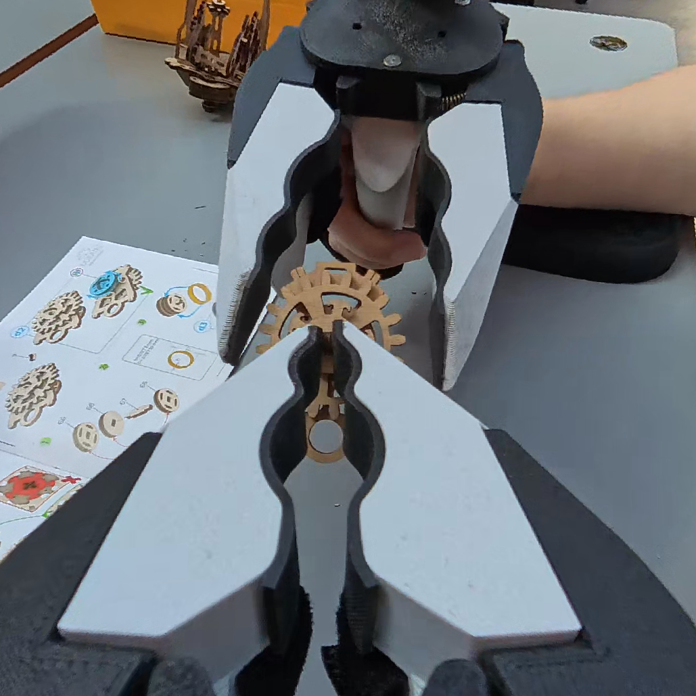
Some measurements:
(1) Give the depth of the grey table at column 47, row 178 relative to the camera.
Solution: 0.403 m or so.
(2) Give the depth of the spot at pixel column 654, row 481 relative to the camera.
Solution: 0.251 m or so.
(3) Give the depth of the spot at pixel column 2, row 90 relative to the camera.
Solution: 0.495 m or so.
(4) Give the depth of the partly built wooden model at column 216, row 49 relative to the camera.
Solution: 0.442 m or so.
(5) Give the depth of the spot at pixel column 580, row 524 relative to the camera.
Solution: 0.078 m or so.
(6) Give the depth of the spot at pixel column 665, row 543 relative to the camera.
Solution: 0.232 m or so.
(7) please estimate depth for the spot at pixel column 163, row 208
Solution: Somewhere near 0.383 m.
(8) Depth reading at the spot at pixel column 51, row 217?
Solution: That's 0.374 m.
